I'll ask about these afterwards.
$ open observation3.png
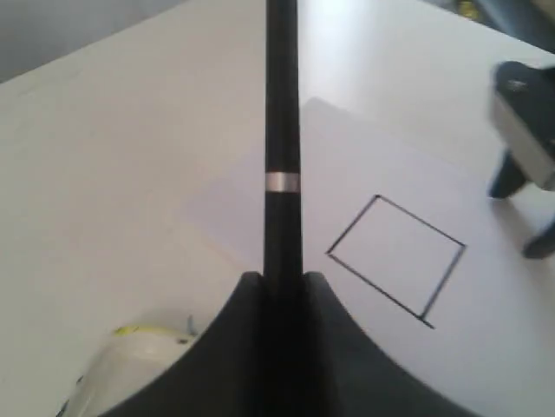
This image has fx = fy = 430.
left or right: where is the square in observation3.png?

right

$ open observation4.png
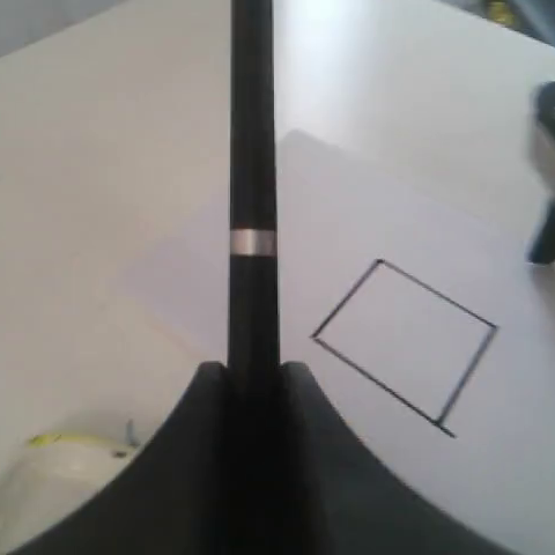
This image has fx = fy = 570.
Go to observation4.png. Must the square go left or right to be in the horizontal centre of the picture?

left

